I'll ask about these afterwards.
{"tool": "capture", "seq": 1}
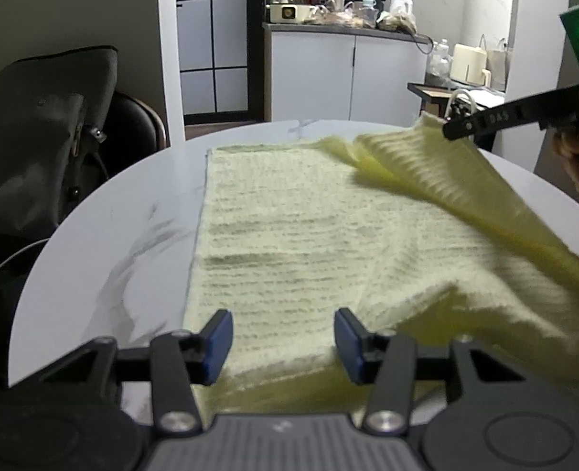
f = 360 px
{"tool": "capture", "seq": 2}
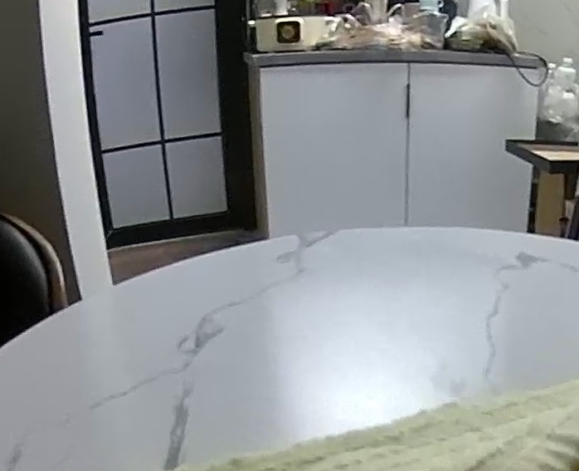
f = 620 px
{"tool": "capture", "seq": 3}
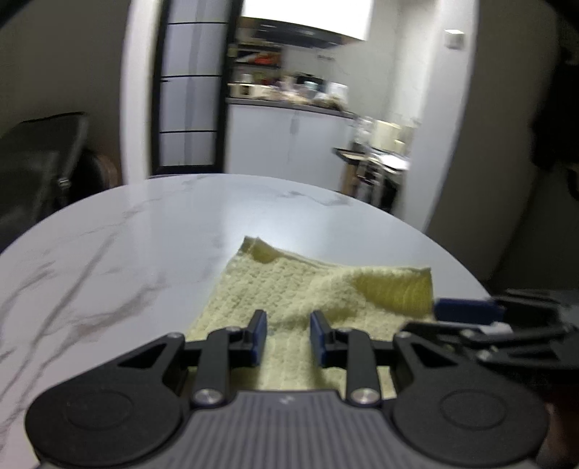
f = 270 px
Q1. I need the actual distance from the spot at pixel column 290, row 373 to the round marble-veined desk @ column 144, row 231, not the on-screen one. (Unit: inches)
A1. 8.1

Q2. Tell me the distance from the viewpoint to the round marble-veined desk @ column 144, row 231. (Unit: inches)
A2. 9.7

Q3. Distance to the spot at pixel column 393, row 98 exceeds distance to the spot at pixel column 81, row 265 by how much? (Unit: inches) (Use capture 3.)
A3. 75.6

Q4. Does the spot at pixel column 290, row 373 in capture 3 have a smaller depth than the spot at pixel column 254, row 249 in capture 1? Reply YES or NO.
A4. YES

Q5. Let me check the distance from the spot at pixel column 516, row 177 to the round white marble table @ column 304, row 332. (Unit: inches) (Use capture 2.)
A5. 78.5

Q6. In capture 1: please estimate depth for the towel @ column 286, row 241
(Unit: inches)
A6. 10.1

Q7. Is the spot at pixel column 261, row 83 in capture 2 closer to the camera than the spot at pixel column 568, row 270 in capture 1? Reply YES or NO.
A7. NO

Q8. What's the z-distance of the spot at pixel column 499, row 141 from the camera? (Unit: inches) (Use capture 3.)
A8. 33.3

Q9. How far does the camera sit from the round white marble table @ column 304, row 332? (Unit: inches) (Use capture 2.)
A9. 12.5

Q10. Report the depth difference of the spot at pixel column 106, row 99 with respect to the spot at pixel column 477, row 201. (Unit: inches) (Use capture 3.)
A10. -19.9

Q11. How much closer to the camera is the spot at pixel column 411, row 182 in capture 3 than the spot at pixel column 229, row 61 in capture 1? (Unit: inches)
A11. 45.4

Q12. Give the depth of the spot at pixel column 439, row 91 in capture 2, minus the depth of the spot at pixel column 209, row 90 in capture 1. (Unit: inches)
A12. -15.2

